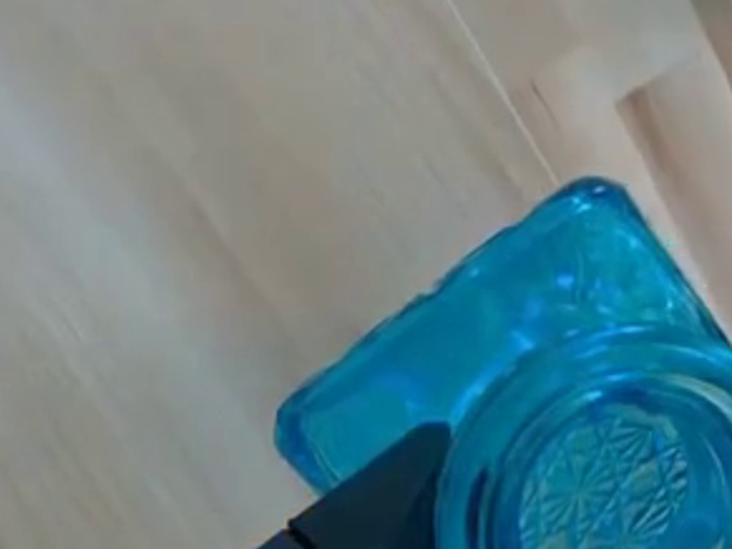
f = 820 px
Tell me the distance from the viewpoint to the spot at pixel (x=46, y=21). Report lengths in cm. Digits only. 23.0
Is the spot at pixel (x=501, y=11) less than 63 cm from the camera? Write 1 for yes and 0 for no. 1
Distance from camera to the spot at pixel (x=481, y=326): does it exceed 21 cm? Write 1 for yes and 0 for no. 0
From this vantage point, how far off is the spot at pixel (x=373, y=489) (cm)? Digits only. 8.4
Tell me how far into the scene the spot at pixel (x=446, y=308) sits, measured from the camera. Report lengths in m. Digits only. 0.119
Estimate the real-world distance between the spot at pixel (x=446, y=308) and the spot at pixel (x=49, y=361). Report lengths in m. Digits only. 0.152
